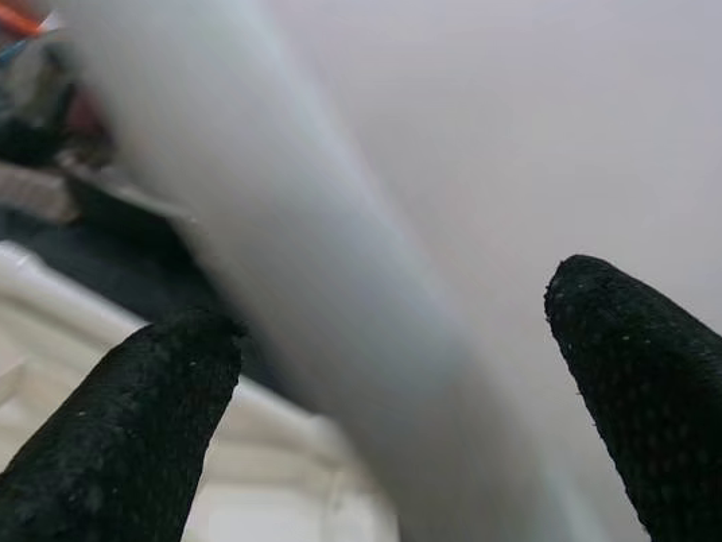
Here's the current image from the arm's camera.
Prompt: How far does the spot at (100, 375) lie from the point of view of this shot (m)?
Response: 0.074m

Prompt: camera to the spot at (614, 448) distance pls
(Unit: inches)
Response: 3.1in

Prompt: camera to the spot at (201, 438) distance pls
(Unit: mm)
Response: 85mm

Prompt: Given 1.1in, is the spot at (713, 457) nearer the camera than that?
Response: no

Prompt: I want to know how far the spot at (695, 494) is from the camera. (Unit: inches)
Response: 2.5in

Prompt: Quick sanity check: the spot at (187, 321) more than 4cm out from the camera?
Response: yes

